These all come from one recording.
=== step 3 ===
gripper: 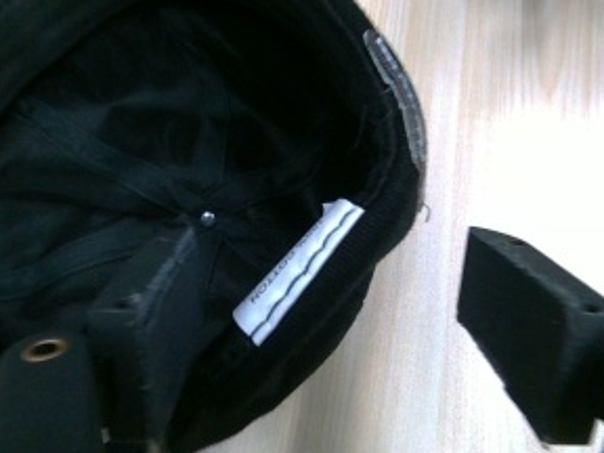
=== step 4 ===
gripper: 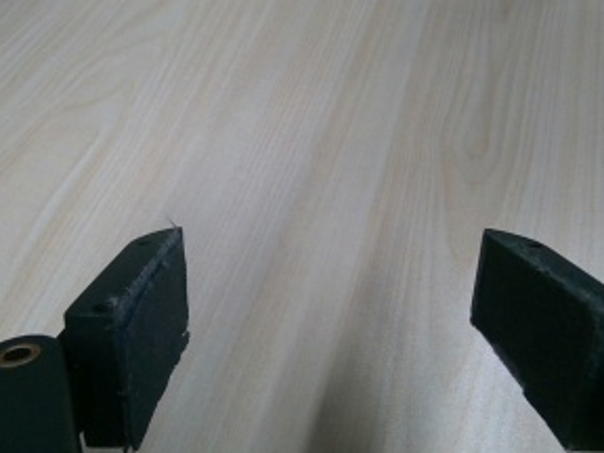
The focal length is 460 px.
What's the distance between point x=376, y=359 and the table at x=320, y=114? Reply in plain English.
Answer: I get 11.2 centimeters.
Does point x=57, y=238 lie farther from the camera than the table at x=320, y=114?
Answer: No
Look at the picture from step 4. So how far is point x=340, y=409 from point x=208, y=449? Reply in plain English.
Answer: It comes to 4.2 centimeters.
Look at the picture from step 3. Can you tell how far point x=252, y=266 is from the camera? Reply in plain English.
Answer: It's 18.5 centimeters away.
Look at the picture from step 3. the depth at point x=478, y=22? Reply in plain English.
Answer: About 22.3 centimeters.
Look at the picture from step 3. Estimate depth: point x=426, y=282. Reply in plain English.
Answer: Estimated at 18.1 centimeters.
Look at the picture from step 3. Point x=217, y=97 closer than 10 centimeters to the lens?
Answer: No
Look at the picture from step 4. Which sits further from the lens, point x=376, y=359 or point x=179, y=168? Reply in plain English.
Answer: Point x=179, y=168 is further.
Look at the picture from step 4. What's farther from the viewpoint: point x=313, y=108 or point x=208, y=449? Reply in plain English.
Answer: Probably point x=313, y=108.
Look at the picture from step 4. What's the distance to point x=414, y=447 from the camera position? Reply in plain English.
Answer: 13.7 centimeters from the camera.
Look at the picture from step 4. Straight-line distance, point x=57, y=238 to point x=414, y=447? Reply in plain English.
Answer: Roughly 14.6 centimeters.
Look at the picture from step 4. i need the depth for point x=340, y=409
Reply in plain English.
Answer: 14.2 centimeters or so.
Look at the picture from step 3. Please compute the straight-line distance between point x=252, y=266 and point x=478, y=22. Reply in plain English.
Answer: I'd say 16.2 centimeters.
